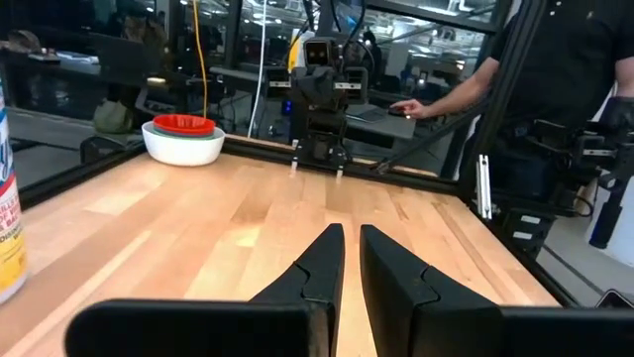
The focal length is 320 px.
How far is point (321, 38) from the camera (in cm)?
58.1
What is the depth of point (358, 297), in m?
0.369
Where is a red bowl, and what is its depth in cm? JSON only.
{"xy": [174, 123], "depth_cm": 66.9}
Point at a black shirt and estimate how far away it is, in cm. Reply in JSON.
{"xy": [584, 36], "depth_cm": 82.0}
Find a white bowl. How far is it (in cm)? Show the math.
Position in the image: (181, 152)
Opposite edges: (144, 142), (220, 148)
Size in pixels = √((220 - 144)² + (148 - 142)²) = 76 px
Actual size ≈ 14.2 cm
Depth = focal length × actual size / size in pixels = 320 × 14.2 / 76 = 59.8 cm
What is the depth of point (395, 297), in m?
0.068
